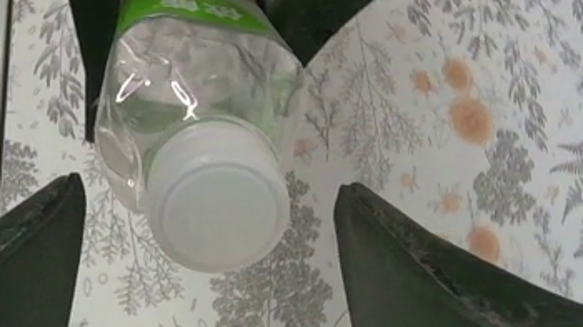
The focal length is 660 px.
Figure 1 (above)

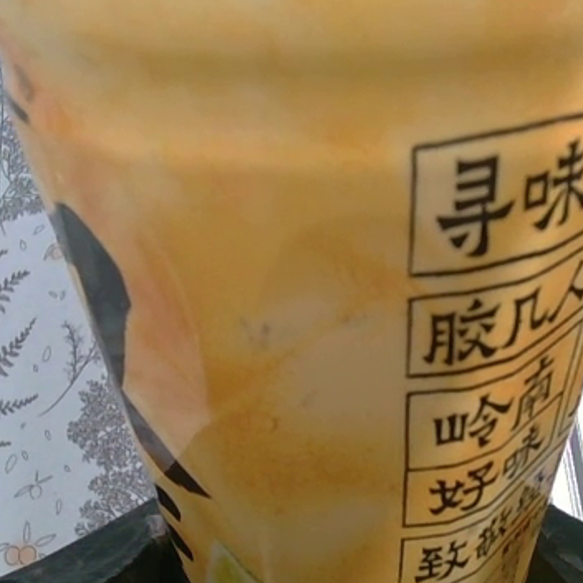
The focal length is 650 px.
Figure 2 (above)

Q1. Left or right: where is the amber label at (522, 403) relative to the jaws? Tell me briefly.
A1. Aligning the TCP with the amber label at (522, 403) requires a shift to the right.

